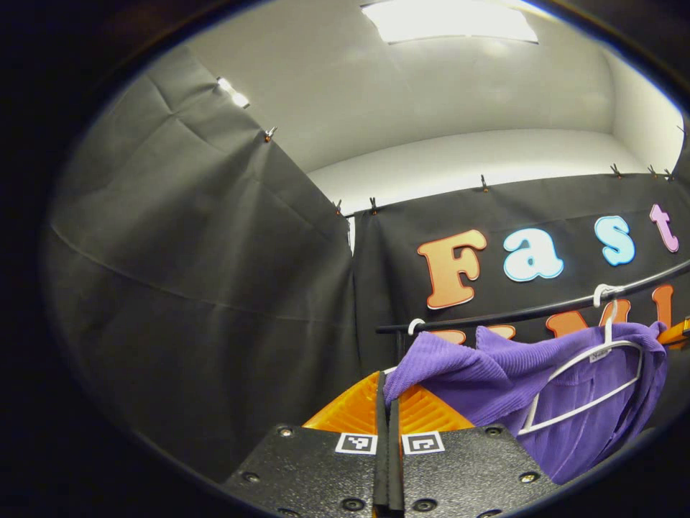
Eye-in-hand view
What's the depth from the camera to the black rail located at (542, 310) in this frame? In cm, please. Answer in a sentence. In this image, the depth of the black rail located at (542, 310) is roughly 20.9 cm.
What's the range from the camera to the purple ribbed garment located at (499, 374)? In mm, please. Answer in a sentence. Seen from the camera, the purple ribbed garment located at (499, 374) lies at a depth of 97 mm.
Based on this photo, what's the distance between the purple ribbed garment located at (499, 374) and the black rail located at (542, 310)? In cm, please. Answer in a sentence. Measured in 3D, the distance from the purple ribbed garment located at (499, 374) to the black rail located at (542, 310) is 19.8 cm.
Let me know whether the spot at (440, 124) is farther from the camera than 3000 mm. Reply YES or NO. NO
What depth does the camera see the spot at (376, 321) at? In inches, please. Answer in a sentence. Relative to the camera, the spot at (376, 321) sits at a depth of 33.2 in.
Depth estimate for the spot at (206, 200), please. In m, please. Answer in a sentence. Along the camera's viewing axis, the spot at (206, 200) is 0.450 m out.
